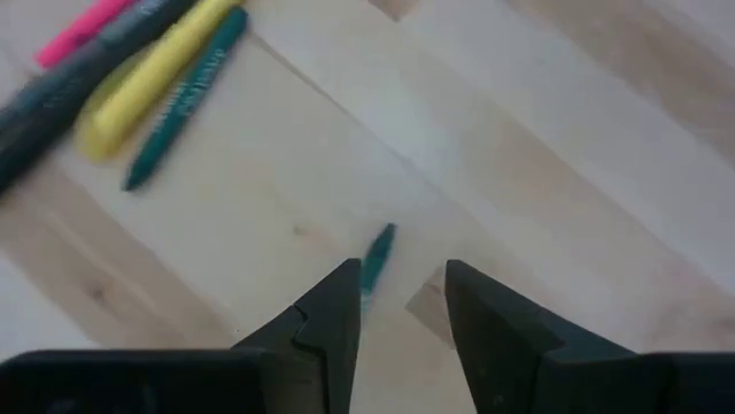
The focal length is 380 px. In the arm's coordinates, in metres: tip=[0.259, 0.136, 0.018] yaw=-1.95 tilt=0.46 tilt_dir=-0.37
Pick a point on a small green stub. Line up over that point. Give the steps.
Small green stub: at (377, 255)
Going straight down, the gripper lands at: (397, 268)
Offset right in the picture ≈ -0.008 m
Offset up in the picture ≈ 0.004 m
Picture right, in the arm's axes = (cos(yaw), sin(yaw)) = (cos(-1.95), sin(-1.95)) = (-0.370, -0.929)
Picture up, in the arm's axes = (-sin(yaw), cos(yaw)) = (0.929, -0.370)
Move = offset right * picture right + offset up * picture up = -0.008 * (-0.370, -0.929) + 0.004 * (0.929, -0.370) = (0.007, 0.006) m
New position = tip + move = (0.259, 0.136) + (0.007, 0.006) = (0.266, 0.142) m
Distance to move = sqrt(0.007^2 + 0.006^2) = 0.009 m
Already lined up (within 0.02 m)? 0.009 < 0.02, so yes
